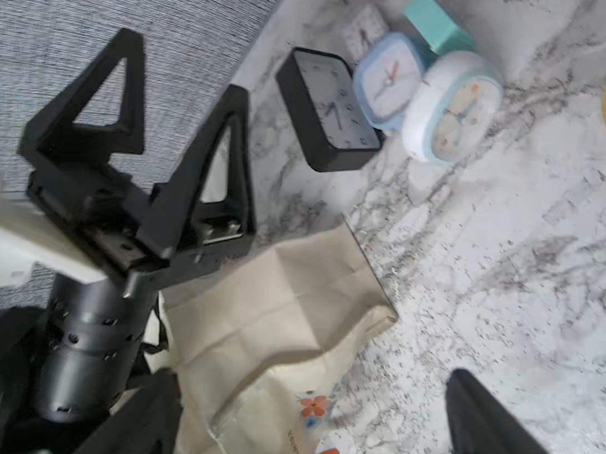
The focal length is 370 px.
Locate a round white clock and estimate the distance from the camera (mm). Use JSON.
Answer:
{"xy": [451, 110], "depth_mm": 335}

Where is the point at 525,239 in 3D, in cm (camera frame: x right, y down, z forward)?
(22.0, 1.0, 36.1)

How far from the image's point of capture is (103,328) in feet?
0.67

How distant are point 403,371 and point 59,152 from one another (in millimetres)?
431

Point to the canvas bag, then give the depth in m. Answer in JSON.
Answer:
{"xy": [275, 310], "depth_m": 0.436}

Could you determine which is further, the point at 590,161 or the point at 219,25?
the point at 219,25

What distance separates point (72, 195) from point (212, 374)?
0.862 feet

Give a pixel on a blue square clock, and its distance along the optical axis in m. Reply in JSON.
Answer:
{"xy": [389, 85], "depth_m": 0.415}

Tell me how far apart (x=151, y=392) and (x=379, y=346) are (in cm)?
45.3

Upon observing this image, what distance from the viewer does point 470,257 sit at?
1.324ft

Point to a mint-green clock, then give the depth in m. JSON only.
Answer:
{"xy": [435, 23], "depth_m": 0.342}

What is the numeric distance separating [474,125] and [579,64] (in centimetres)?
9.9

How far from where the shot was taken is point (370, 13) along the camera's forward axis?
44.2 centimetres

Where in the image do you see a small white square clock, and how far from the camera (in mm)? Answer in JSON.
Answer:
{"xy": [367, 28], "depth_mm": 446}

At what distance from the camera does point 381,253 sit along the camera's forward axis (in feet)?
1.61

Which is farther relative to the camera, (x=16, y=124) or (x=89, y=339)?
(x=16, y=124)

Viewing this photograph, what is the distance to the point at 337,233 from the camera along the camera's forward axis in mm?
514

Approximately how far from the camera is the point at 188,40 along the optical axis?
61.3 centimetres

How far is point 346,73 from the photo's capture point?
48.6 cm

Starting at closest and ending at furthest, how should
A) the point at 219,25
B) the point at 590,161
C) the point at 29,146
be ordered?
the point at 29,146
the point at 590,161
the point at 219,25

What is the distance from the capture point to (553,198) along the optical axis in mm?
339

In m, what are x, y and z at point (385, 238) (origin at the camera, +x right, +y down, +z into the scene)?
(0.108, 0.011, 0.484)

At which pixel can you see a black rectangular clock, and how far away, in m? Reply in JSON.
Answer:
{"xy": [332, 110], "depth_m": 0.434}
